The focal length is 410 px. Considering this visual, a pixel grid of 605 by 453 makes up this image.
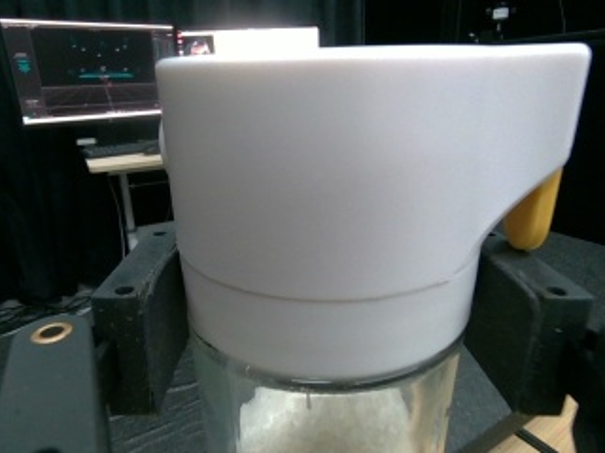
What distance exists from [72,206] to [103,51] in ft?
2.28

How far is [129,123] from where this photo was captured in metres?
1.70

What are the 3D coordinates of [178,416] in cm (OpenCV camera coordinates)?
(-5.7, 8.7, 18.3)

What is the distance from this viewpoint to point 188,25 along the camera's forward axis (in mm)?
1730

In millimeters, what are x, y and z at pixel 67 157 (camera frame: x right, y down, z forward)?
(-1026, -301, 1723)

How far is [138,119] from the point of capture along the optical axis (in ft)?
5.35

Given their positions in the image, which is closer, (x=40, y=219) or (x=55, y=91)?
(x=55, y=91)

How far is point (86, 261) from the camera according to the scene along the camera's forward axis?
6.122 feet

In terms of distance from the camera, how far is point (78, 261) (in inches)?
72.79

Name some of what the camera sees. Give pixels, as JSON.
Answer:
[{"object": "white cap", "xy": [369, 189]}]

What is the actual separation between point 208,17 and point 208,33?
220 mm

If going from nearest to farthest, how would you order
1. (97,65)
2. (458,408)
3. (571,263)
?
(458,408) → (571,263) → (97,65)

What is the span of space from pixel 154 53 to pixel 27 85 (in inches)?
18.97

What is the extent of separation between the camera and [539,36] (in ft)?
4.23

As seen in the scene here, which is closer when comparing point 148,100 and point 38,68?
point 38,68

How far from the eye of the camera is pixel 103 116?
1.55 metres

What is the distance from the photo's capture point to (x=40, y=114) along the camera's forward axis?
55.85 inches

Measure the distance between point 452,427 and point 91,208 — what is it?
1.95m
